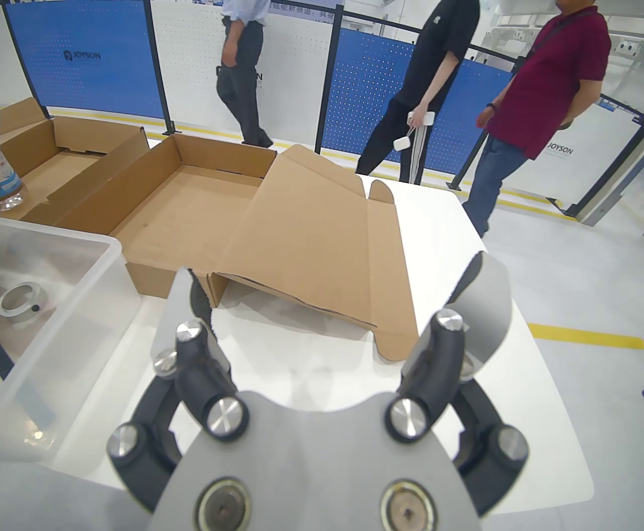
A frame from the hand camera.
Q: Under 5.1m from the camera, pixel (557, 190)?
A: Yes.
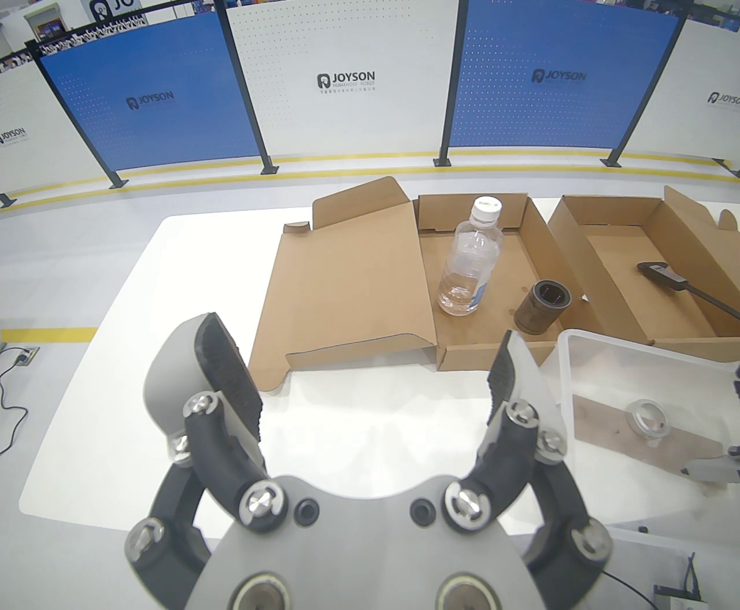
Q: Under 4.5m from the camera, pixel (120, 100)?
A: Yes.
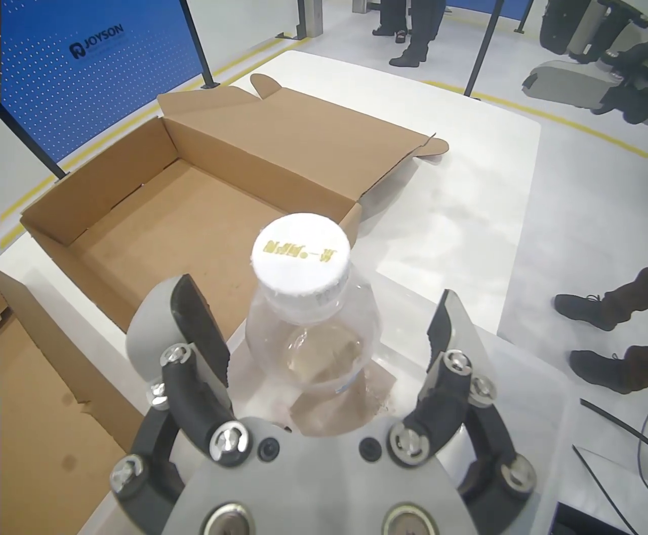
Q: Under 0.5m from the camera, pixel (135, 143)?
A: Yes.
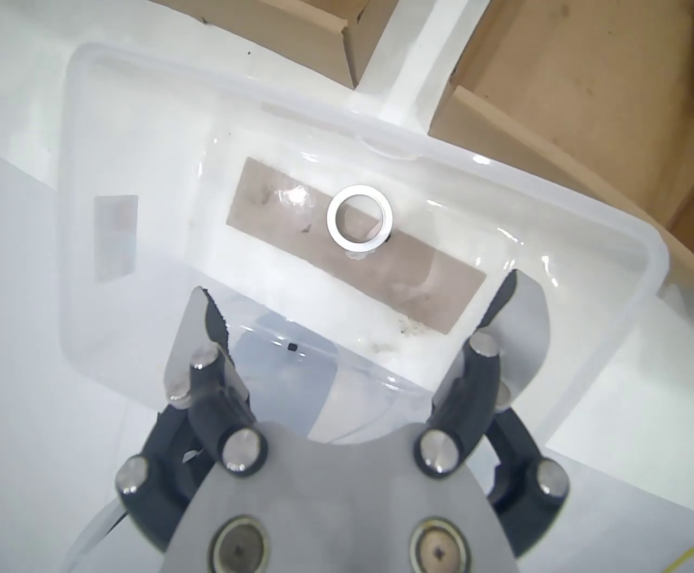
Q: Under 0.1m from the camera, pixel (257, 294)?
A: No.
